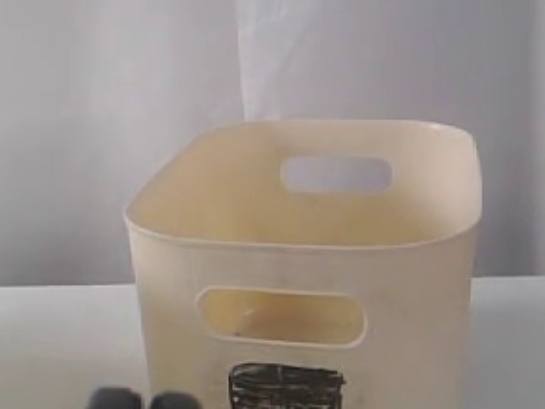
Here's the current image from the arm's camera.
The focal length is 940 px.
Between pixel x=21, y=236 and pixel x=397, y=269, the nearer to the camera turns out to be pixel x=397, y=269.
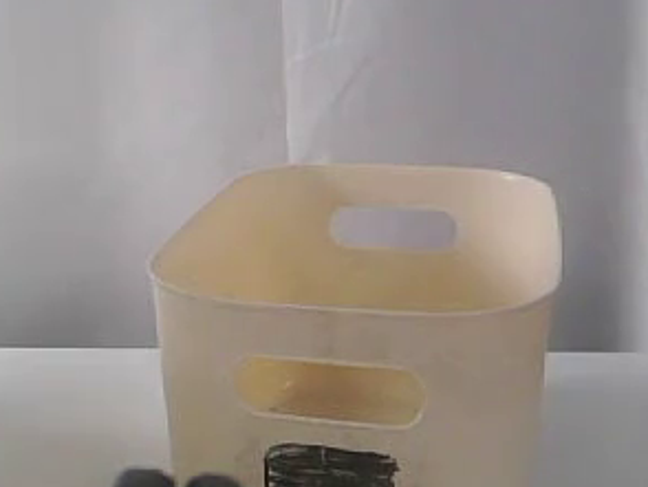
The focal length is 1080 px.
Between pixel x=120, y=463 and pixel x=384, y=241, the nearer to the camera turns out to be pixel x=120, y=463.
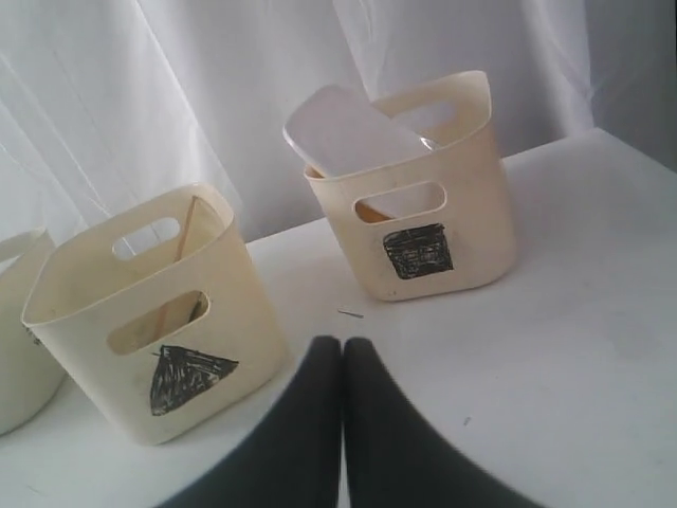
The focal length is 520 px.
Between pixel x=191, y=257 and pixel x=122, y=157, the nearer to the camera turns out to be pixel x=191, y=257.
